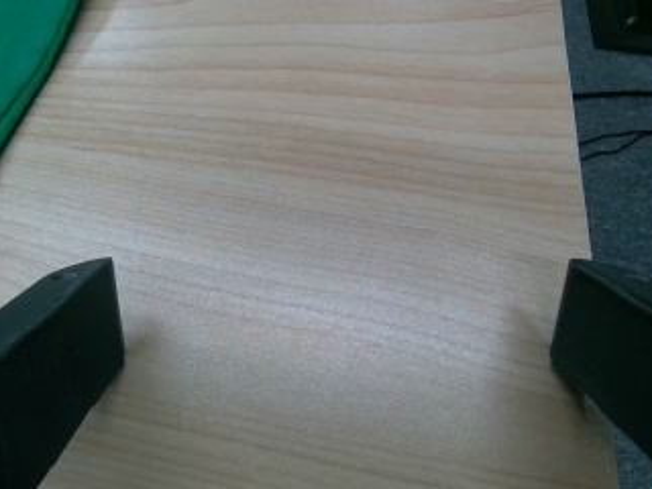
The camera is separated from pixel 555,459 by 98 mm.
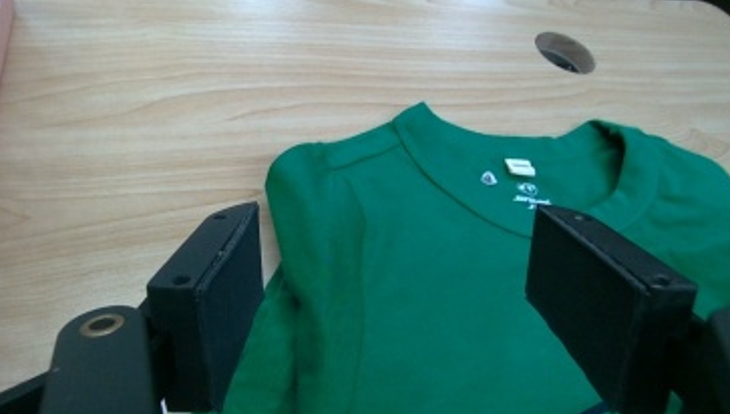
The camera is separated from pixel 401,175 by 220 mm.
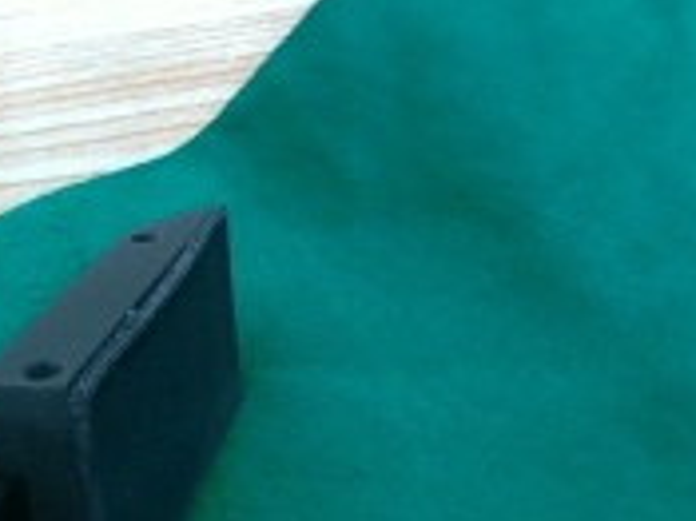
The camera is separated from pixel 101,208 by 105 mm.
